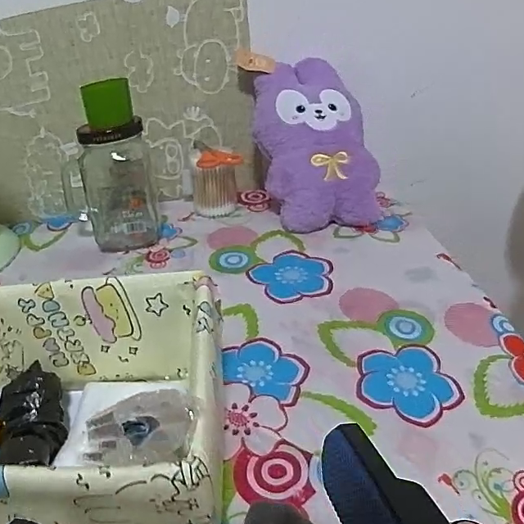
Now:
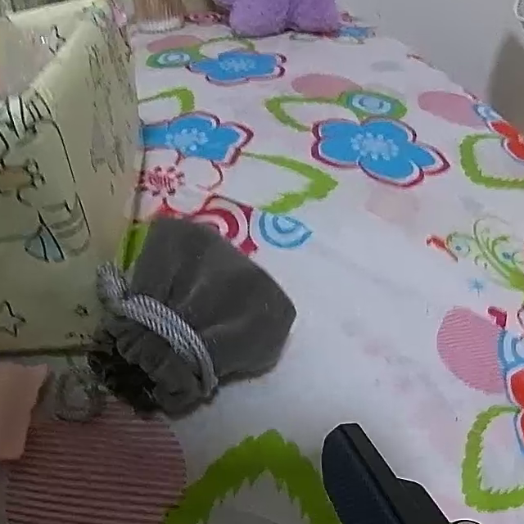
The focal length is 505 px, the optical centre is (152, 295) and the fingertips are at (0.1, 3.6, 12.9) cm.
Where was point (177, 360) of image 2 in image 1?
out of view
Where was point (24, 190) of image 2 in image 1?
[184, 510]
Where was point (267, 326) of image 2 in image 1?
out of view
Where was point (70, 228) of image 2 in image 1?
out of view
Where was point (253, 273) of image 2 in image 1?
out of view
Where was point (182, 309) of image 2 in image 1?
out of view
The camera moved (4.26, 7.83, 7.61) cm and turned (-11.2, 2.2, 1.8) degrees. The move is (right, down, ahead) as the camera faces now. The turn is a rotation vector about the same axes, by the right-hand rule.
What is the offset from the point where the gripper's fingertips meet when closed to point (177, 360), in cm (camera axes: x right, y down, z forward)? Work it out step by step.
Match in image 1: out of view, so can't triangulate
Estimated depth: about 13.8 cm
Right of the camera = (x - centre x) * depth / focal length = (177 - 152) * 13.8 / 505 = 0.7 cm
Down from the camera = (y - centre y) * depth / focal length = (360 - 295) * 13.8 / 505 = 1.8 cm
From the fingertips = (right, down, depth) - fingertips = (0.7, 1.8, 13.8) - (0.1, 3.6, 12.9) = (0.6, -1.8, 0.9) cm
Between the fingers? maybe
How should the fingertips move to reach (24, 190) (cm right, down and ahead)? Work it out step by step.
Match in image 1: (184, 510)
Lens distortion: too large to triangulate
Estimated depth: about 13.5 cm
Right of the camera = (x - centre x) * depth / focal length = (24 - 152) * 13.5 / 505 = -3.4 cm
Down from the camera = (y - centre y) * depth / focal length = (190 - 295) * 13.5 / 505 = -2.8 cm
From the fingertips = (right, down, depth) - fingertips = (-3.4, -2.8, 13.5) - (0.1, 3.6, 12.9) = (-3.5, -6.4, 0.6) cm
Between the fingers? no
